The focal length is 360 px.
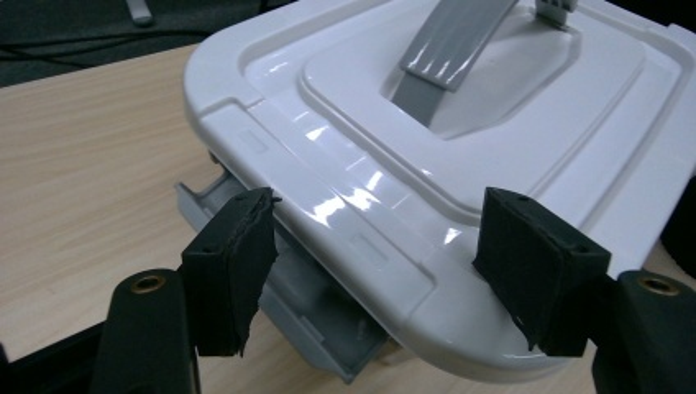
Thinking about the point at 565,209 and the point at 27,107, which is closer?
the point at 565,209

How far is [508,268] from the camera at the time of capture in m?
0.086

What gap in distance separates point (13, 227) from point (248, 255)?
0.245 meters

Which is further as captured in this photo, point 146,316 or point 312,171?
point 312,171

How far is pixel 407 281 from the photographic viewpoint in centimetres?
9.3

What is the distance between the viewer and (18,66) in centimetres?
121.1

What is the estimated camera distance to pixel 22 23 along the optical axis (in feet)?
4.388

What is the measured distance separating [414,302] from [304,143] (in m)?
0.072

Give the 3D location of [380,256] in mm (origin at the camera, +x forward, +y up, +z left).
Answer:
(97, -16, -9)

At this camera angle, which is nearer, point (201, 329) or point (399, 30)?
point (201, 329)

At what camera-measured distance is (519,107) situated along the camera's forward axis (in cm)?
17.9

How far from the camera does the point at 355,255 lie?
0.314 feet

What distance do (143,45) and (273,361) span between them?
152.3 centimetres

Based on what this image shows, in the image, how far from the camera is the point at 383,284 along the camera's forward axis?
0.092 metres

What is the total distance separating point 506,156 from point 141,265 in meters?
0.219

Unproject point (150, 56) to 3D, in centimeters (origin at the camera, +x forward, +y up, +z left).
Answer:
(34.4, 13.7, 19.2)

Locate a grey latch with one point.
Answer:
(314,320)

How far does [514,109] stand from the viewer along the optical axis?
17.8 cm
